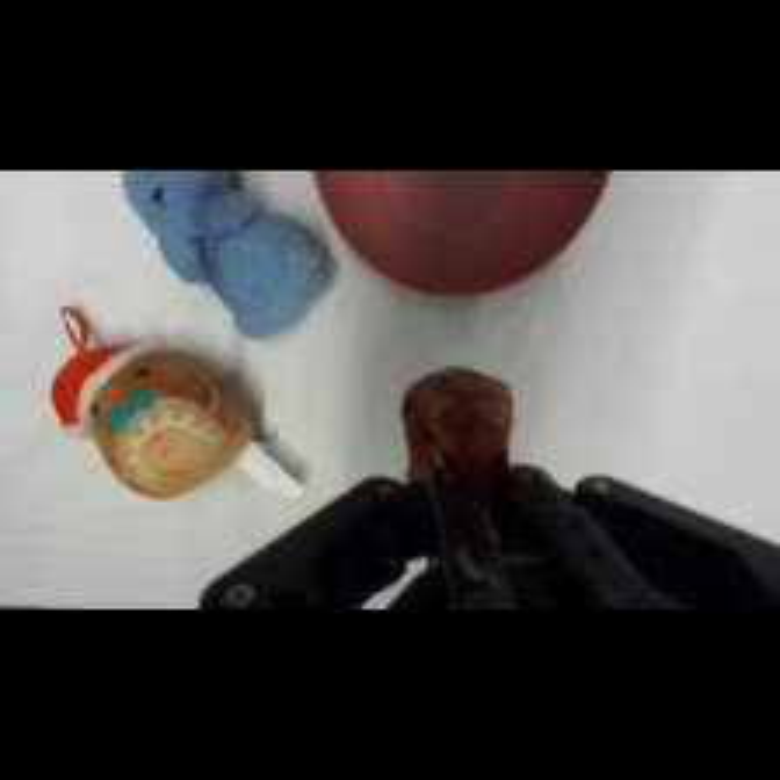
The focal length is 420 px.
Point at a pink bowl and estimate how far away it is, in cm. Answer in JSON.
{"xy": [457, 224], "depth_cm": 30.6}
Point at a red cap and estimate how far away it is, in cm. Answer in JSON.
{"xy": [85, 381], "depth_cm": 28.3}
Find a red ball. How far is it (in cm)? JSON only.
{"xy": [457, 409], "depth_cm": 14.3}
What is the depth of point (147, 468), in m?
0.275
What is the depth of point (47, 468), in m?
0.364
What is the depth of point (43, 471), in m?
0.365
